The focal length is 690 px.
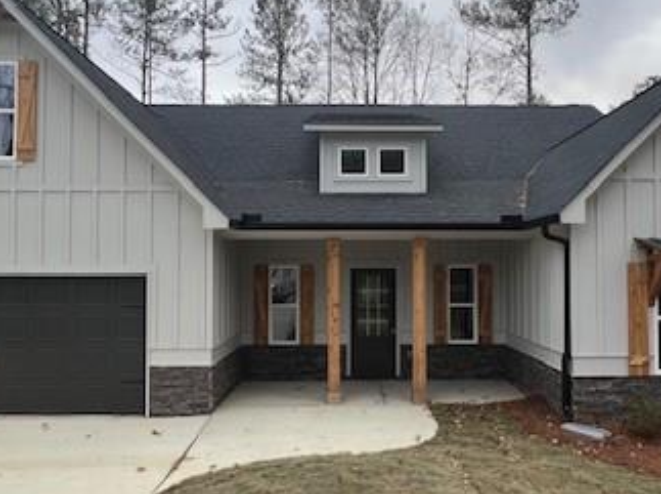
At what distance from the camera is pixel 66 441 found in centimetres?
852

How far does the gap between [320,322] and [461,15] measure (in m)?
14.1

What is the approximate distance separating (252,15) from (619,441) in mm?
18918

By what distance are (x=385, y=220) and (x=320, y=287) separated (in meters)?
2.68

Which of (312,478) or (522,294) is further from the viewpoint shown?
(522,294)

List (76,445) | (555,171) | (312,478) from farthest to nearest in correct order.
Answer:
(555,171) → (76,445) → (312,478)

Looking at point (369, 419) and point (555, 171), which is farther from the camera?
point (555, 171)

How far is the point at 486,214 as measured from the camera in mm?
10997

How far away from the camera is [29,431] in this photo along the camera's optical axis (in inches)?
357

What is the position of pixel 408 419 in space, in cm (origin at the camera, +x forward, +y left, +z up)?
(936, -105, -232)

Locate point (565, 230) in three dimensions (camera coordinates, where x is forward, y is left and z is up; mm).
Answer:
(9404, -3213, 227)

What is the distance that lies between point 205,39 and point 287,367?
14.1 m

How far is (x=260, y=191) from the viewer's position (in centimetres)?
1198

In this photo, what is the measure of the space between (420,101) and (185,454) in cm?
1826

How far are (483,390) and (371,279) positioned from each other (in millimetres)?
2811

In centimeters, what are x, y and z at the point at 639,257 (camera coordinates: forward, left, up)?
(936, -420, -14)

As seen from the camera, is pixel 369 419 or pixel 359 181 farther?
pixel 359 181

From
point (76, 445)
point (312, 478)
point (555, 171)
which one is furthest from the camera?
point (555, 171)

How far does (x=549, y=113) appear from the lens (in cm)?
1502

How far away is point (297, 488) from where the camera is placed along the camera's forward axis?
601 centimetres

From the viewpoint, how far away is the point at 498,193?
39.5 ft

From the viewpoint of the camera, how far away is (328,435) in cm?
850

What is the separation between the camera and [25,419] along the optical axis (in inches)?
385
